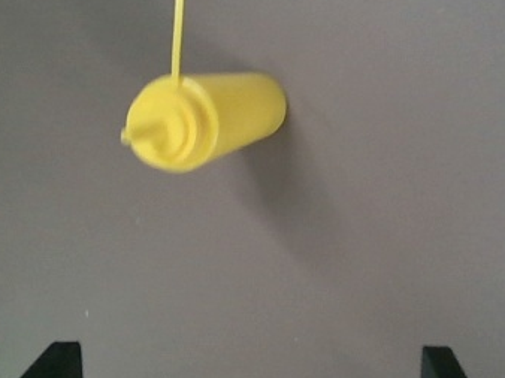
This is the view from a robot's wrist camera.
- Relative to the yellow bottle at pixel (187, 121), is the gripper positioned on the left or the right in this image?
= right
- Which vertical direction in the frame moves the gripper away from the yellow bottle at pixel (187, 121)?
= down
